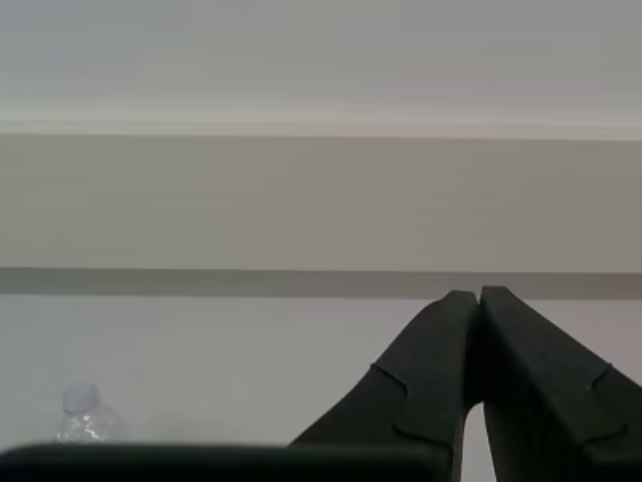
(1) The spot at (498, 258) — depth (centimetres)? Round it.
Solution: approx. 43 cm
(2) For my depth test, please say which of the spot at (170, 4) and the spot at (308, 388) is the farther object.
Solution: the spot at (308, 388)
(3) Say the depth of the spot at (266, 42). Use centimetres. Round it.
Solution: approx. 42 cm
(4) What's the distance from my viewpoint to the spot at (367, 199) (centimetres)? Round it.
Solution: approx. 43 cm
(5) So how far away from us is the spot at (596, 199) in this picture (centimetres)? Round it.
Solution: approx. 41 cm
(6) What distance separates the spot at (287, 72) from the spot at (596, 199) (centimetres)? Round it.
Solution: approx. 23 cm
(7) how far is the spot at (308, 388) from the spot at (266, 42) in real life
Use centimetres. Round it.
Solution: approx. 28 cm
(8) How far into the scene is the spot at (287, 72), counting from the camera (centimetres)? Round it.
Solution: approx. 42 cm
